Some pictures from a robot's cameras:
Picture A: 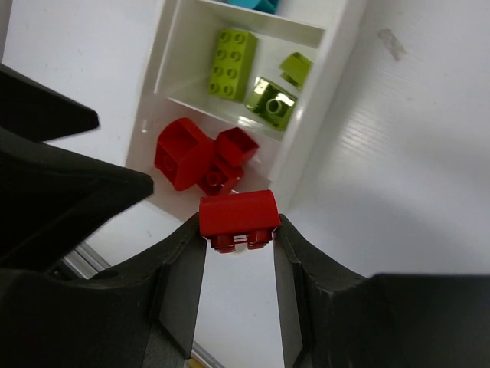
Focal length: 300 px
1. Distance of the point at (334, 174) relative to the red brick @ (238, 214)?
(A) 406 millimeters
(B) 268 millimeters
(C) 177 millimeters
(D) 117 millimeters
C
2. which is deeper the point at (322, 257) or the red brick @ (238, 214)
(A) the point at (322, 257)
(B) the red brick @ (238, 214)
B
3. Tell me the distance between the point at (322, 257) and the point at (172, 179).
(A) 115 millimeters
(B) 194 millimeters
B
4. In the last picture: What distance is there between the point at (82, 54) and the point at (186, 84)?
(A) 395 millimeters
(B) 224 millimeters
B
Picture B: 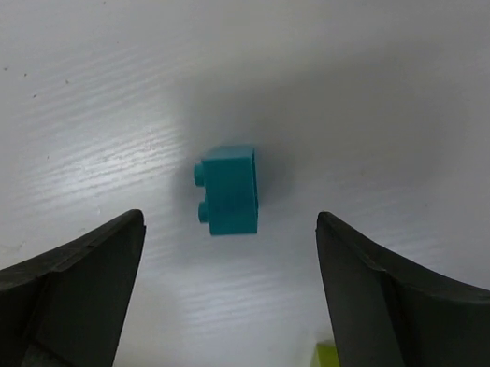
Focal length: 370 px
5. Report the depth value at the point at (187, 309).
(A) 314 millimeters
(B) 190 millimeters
B
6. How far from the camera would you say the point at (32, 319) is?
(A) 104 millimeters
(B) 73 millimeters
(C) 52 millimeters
B
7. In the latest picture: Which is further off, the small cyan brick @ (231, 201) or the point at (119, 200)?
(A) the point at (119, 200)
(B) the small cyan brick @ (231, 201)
A
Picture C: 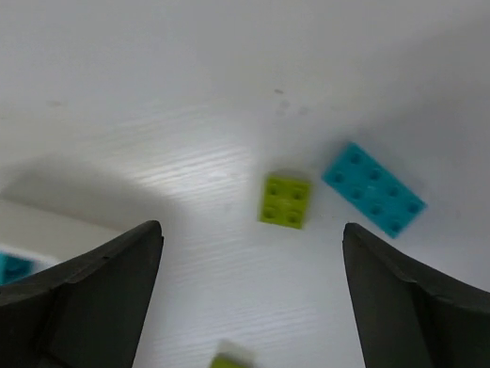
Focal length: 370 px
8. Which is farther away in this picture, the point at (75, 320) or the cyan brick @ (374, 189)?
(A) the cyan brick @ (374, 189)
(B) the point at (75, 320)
A
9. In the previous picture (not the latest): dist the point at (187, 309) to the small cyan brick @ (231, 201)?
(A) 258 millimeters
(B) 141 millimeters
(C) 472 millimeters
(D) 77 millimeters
D
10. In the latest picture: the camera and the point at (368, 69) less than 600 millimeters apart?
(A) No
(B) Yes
B
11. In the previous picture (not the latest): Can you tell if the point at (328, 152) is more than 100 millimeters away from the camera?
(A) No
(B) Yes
B
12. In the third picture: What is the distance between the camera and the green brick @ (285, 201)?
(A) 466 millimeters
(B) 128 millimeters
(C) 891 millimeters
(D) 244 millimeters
D
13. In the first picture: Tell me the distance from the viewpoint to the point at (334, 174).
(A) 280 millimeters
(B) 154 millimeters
A
